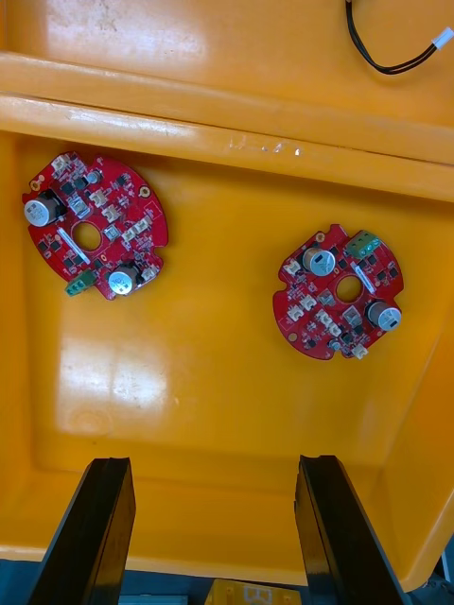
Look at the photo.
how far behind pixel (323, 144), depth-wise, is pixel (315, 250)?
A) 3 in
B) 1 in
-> A
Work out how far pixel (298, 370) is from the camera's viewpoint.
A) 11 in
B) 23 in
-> A
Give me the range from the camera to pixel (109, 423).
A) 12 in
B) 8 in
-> A
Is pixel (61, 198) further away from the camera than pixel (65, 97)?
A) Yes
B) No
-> A
